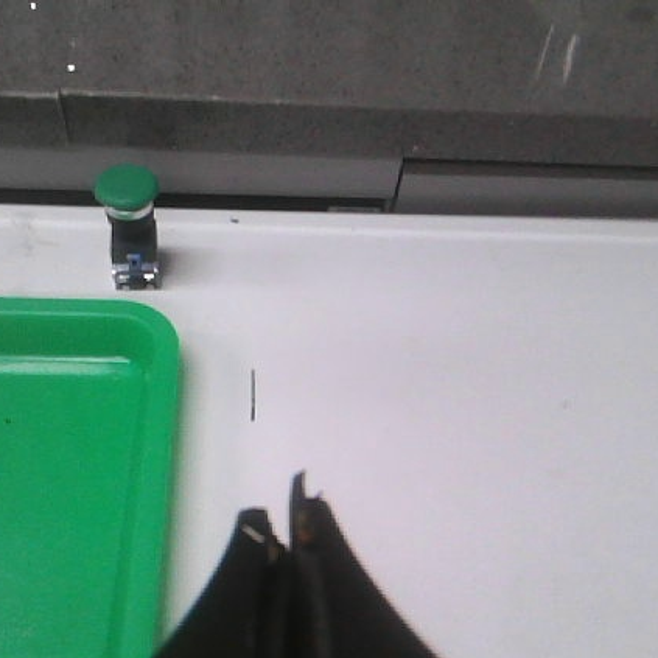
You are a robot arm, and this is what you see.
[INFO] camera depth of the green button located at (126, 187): 0.45 m
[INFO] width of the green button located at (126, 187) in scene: 0.04 m
